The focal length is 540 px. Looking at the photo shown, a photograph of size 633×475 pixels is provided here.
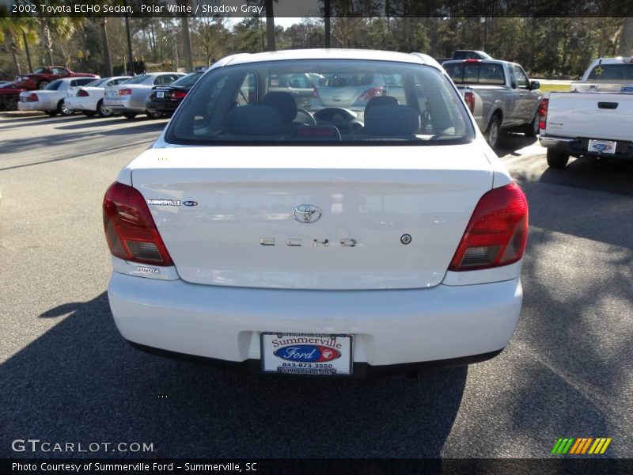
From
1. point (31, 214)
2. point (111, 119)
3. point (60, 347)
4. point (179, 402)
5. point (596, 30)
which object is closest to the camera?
point (179, 402)

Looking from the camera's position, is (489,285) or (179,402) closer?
(489,285)

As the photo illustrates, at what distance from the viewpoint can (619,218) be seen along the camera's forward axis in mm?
5891

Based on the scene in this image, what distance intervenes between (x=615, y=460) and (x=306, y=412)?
1.39 metres

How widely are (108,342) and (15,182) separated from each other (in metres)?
6.17

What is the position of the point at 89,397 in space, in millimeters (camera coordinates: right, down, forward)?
(-1162, 822, 2750)

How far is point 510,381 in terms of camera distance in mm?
2889

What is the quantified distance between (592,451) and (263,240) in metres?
1.72

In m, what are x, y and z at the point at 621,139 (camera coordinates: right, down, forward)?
(4.03, -1.29, 7.08)

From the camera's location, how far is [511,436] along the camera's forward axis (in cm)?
246

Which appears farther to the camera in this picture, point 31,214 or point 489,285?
point 31,214

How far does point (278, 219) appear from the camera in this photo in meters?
2.13

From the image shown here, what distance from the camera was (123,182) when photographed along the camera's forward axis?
2270 millimetres

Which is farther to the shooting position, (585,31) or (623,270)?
(585,31)

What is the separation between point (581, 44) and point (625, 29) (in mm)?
29763

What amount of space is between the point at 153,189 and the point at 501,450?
1879mm

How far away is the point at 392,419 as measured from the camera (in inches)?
103

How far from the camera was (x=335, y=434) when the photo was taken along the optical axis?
8.21 ft

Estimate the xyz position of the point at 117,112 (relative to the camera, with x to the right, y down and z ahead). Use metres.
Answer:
(-6.64, -4.16, 17.91)

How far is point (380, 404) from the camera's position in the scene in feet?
8.95

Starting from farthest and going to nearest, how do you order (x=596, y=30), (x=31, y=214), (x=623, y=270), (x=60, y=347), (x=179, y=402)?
(x=596, y=30) > (x=31, y=214) > (x=623, y=270) > (x=60, y=347) > (x=179, y=402)

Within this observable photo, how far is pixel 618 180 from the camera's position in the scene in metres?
7.80

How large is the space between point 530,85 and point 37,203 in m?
9.57
